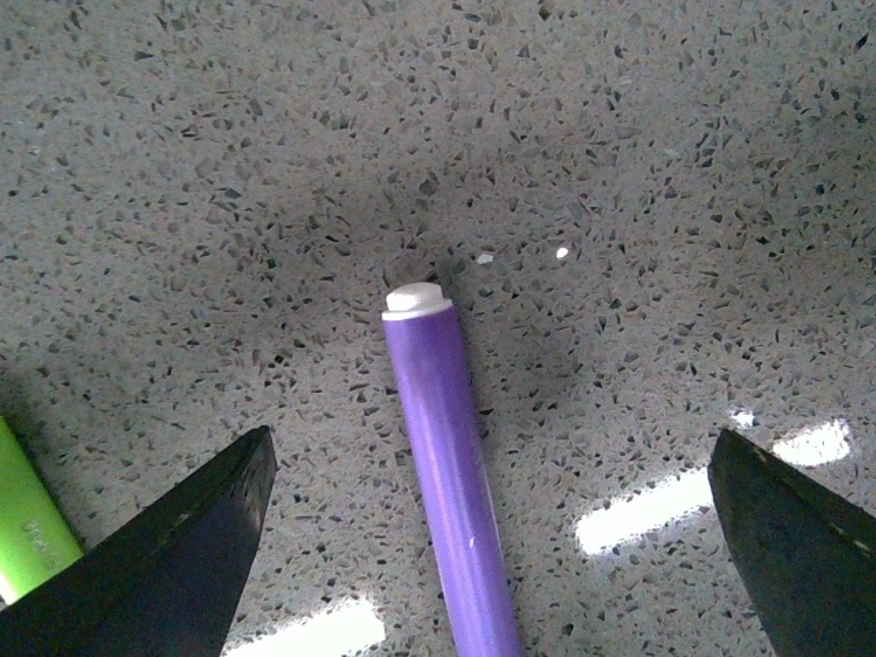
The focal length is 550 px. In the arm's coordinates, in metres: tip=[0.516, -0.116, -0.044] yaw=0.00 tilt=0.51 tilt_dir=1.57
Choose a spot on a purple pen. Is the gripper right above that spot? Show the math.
Purple pen: at (449, 466)
Spot straight below the gripper: (476, 433)
Gap right in the image ~ -0.005 m
Gap up in the image ~ -0.007 m
Image right, in the arm's axes = (cos(yaw), sin(yaw)) = (cos(0.00), sin(0.00)) = (1.000, 0.000)
Image up, in the arm's axes = (-sin(yaw), cos(yaw)) = (0.000, 1.000)
Move = gap right * image right + gap up * image up = -0.005 * (1.000, 0.000) + (-0.007) * (0.000, 1.000) = (-0.005, -0.007) m
New position = tip + move = (0.516, -0.116) + (-0.005, -0.007) = (0.511, -0.123) m
Length of the move = sqrt((-0.005)**2 + (-0.007)**2) = 0.009 m
Lined up (within 0.02 m)? 0.009 < 0.02, so yes
